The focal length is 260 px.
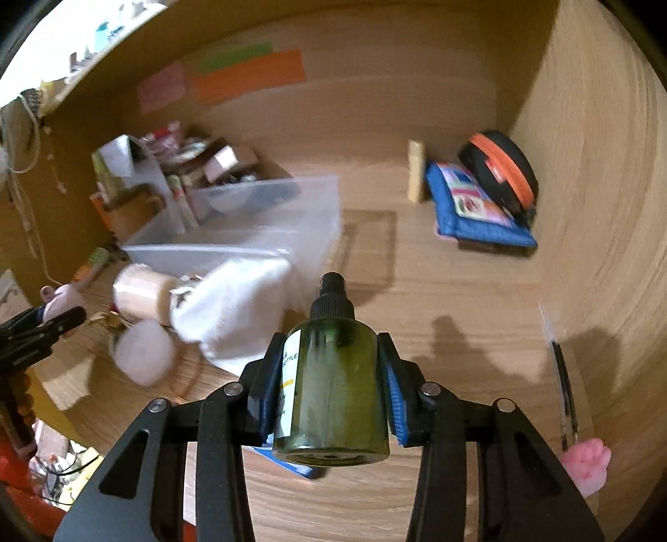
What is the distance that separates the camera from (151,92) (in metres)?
0.337

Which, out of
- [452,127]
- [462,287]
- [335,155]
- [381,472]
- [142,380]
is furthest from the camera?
[335,155]

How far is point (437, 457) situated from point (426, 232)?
1.027 feet

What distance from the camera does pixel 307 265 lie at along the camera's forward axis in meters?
0.229

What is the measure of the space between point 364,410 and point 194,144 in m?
0.464

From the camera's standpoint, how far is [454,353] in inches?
7.40

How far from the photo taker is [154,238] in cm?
30.2

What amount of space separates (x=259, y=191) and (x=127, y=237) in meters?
0.253

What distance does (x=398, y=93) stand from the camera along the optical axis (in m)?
0.316

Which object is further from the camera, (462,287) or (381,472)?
(462,287)

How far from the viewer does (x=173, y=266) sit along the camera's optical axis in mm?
251

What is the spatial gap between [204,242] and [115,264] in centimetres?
21.8

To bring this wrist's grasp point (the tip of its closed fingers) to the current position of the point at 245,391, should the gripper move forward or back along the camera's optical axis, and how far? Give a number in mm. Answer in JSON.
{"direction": "back", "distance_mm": 54}

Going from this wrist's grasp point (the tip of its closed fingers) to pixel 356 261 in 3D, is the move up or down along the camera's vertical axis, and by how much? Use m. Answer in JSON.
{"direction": "up", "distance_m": 0.055}

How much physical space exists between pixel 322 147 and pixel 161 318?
35.9 cm

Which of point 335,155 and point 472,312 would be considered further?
point 335,155

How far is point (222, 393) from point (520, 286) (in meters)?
0.295

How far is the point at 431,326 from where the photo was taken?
21.2 centimetres

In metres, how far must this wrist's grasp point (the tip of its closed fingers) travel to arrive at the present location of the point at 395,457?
0.091

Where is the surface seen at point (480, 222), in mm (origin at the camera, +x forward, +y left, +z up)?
(244, -166, 61)

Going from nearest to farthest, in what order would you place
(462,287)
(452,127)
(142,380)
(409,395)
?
(409,395) → (142,380) → (462,287) → (452,127)

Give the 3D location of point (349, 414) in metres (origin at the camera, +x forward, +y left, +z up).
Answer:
(0.072, -0.006, -0.042)

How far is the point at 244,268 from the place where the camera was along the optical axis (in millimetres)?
188

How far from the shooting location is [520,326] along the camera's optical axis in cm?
19.3

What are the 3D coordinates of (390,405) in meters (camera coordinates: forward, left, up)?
(0.078, -0.021, -0.044)

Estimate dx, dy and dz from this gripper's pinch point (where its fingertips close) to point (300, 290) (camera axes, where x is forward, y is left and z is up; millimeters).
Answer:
(89, 25, 26)

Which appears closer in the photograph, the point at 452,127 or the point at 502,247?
the point at 502,247
